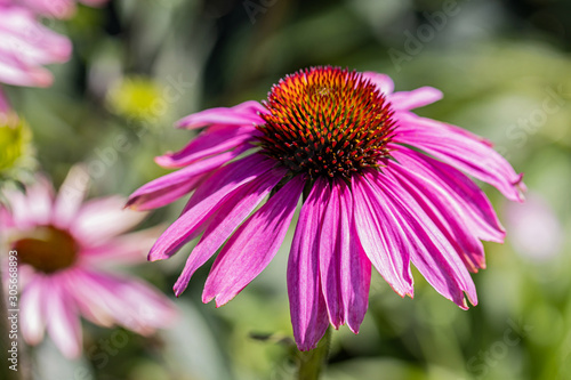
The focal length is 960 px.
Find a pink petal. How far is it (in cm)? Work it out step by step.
Position in the image: (308, 271)
Edges: (304, 348), (318, 179)
Apparent size = sqrt((318 - 304)**2 + (348 - 179)**2) = 170 px
True size ~ 3.8 cm
Distance from the camera = focal length * true size / apparent size = 960 * 3.8 / 170 = 21.5 cm
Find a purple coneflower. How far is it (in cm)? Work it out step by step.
Position in the image: (337, 191)
Edges: (131, 197), (519, 197)
Apparent size = 519 - 131 = 388 px
True size ~ 9.5 cm
Distance from the camera = focal length * true size / apparent size = 960 * 9.5 / 388 = 23.5 cm
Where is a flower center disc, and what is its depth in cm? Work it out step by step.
Position in the image: (326, 122)
Edges: (258, 126), (393, 124)
Apparent size = sqrt((393 - 258)**2 + (126 - 124)**2) = 135 px
True size ~ 3.4 cm
Distance from the camera = focal length * true size / apparent size = 960 * 3.4 / 135 = 24.2 cm
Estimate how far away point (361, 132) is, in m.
0.245
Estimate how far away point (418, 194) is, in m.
0.233
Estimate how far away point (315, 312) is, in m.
0.212
